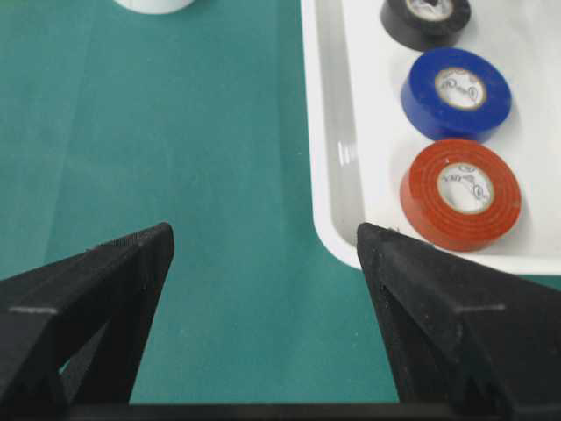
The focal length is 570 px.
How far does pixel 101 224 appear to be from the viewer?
33.7cm

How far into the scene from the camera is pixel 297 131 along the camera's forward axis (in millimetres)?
386

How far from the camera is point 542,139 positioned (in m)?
0.410

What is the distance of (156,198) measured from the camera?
1.147ft

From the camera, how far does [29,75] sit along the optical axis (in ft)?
1.244

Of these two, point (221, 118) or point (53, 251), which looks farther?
point (221, 118)

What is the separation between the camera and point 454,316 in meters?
0.091

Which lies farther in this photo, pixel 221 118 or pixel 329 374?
pixel 221 118

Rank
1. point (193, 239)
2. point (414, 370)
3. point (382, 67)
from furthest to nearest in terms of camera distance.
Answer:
point (382, 67)
point (193, 239)
point (414, 370)

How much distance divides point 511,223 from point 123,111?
25.7 centimetres

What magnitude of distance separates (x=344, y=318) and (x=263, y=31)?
0.224m

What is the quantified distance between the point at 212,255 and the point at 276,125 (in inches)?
4.12

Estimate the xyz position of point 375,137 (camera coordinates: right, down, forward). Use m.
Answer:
(0.068, -0.057, 0.391)

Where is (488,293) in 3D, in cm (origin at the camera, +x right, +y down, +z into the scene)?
(3.6, 1.2, 9.5)

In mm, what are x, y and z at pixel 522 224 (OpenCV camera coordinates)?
(162, 3, 375)

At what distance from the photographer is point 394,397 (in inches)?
12.27

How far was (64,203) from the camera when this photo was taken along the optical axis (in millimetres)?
340

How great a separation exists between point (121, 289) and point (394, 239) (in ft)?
0.205

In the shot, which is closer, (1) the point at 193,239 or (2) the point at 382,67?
(1) the point at 193,239

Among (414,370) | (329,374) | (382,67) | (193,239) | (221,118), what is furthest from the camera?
(382,67)

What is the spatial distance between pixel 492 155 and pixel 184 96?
207 millimetres

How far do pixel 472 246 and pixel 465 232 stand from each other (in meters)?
0.010

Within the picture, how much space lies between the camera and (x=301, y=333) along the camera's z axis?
322mm
